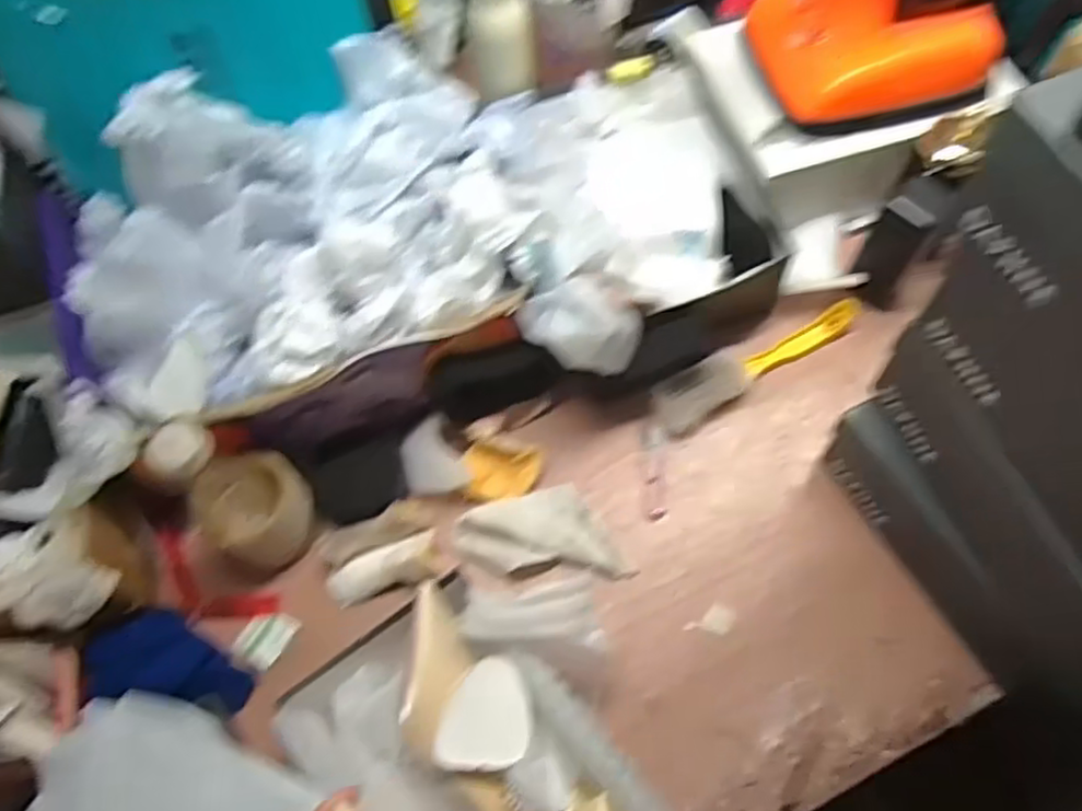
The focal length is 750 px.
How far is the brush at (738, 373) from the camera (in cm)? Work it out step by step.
Edges: (650, 430), (858, 301)
Real span across the view ≈ 24.8 cm
Apparent span = √((858 − 650)² + (430 − 301)²) = 245 px
Depth = focal length × real span ÷ apparent span = 750 × 24.8 ÷ 245 = 75.9 cm
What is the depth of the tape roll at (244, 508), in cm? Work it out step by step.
Edges: (256, 451), (256, 581)
Real span across the view ≈ 12.0 cm
Apparent span = 581 − 451 = 130 px
Depth = focal length × real span ÷ apparent span = 750 × 12.0 ÷ 130 = 69.2 cm
